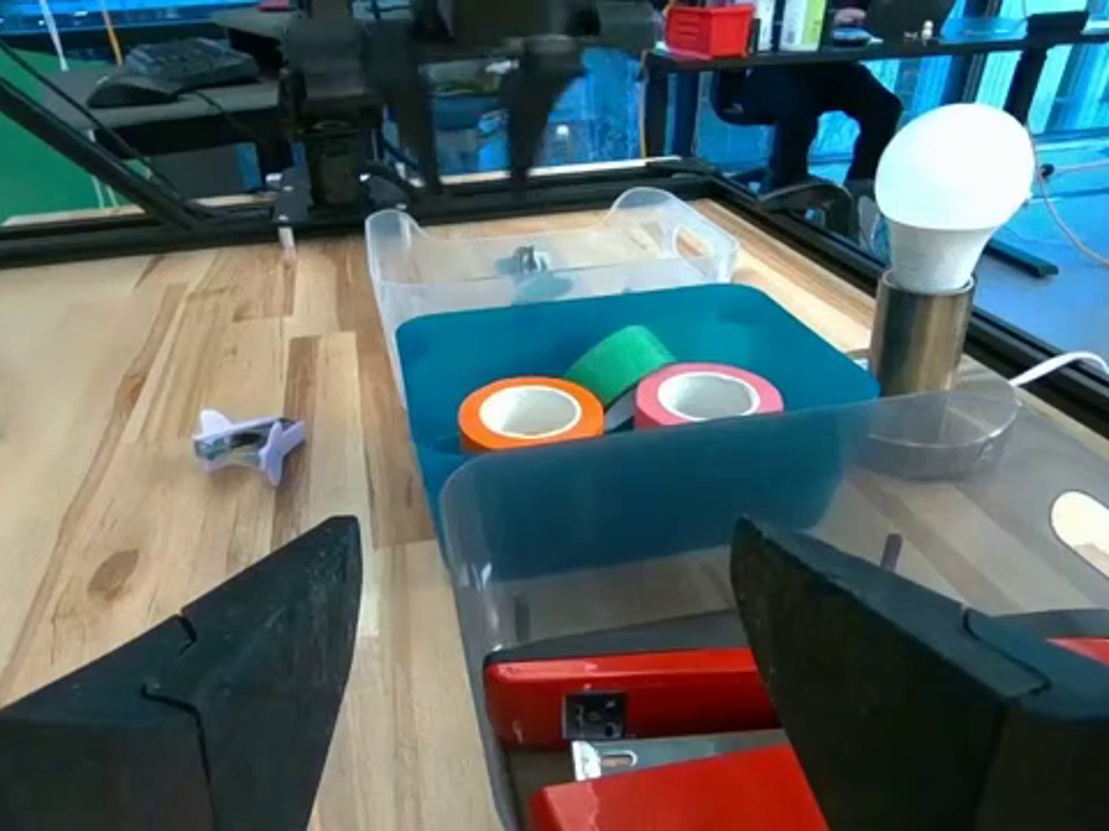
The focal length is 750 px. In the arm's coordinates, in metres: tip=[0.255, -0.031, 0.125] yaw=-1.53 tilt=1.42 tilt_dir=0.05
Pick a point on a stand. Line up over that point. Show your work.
Stand: at (923, 338)
Going straight down, the gripper lands: below the picture
Error right in the picture ≈ 0.187 m
Error up in the picture ≈ 0.230 m
Picture right, in the arm's axes = (cos(yaw), sin(yaw)) = (cos(-1.53), sin(-1.53)) = (0.041, -0.999)
Picture up, in the arm's axes = (-sin(yaw), cos(yaw)) = (0.999, 0.041)
Move = error right × picture right + error up × picture up = 0.187 × (0.041, -0.999) + 0.230 × (0.999, 0.041) = (0.237, -0.177) m
Goal = tip + move = (0.255, -0.031) + (0.237, -0.177) = (0.492, -0.208) m
Length of the move = √(0.237² + (-0.177)²) = 0.296 m
Already lined up (within 0.02 m)? 0.296 ≥ 0.02, so no
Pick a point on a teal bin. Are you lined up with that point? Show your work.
Teal bin: at (749, 472)
Going straight down, the gripper lands: below the picture
Error right in the picture ≈ 0.083 m
Error up in the picture ≈ 0.148 m
Picture right, in the arm's axes = (cos(yaw), sin(yaw)) = (cos(-1.53), sin(-1.53)) = (0.041, -0.999)
Picture up, in the arm's axes = (-sin(yaw), cos(yaw)) = (0.999, 0.041)
Move = error right × picture right + error up × picture up = 0.083 × (0.041, -0.999) + 0.148 × (0.999, 0.041) = (0.151, -0.077) m
Goal = tip + move = (0.255, -0.031) + (0.151, -0.077) = (0.406, -0.108) m
Length of the move = √(0.151² + (-0.077)²) = 0.169 m
Lined up (within 0.02 m)? 0.169 ≥ 0.02, so no
